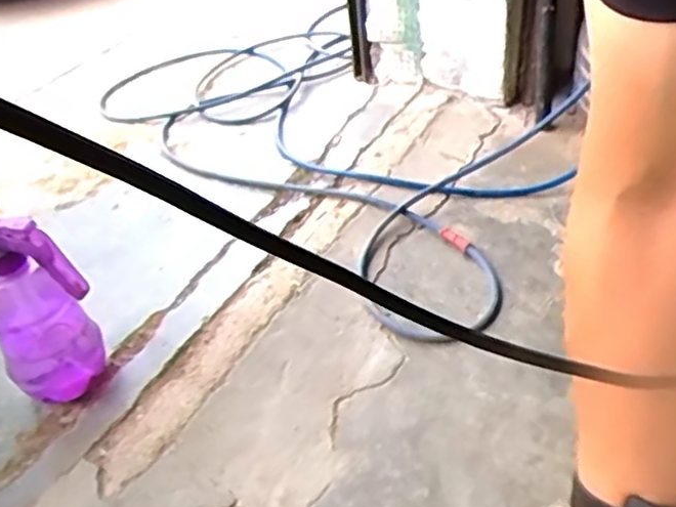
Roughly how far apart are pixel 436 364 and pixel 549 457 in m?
0.186

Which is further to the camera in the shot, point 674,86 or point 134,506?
point 134,506

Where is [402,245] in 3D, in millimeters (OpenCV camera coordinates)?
(103, -13, 1122)

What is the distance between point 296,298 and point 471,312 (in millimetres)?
255

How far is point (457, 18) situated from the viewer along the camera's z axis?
1.377m

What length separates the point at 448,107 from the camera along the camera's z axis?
1.413 meters

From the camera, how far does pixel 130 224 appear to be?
119.2 cm

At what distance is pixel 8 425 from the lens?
2.908ft

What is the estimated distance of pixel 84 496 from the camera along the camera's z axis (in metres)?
0.780

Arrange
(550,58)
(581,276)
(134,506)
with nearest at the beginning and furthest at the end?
1. (581,276)
2. (134,506)
3. (550,58)

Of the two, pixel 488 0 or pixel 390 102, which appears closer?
pixel 488 0

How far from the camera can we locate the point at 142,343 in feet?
3.199

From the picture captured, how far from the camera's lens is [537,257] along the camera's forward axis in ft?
3.611

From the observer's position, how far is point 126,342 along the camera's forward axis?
38.60 inches

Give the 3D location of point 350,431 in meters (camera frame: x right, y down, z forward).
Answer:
(0.016, 0.220, 0.860)

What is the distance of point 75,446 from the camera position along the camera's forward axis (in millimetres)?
842

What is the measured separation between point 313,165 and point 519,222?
394 mm

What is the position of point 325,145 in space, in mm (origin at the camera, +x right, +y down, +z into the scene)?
(-25, -210, 1357)

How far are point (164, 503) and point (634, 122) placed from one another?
68.1cm

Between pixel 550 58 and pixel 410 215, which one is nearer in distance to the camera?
pixel 410 215

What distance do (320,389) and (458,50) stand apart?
82.9 cm

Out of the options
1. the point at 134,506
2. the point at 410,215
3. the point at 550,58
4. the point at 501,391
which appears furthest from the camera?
the point at 550,58

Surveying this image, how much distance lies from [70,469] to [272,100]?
37.04 inches
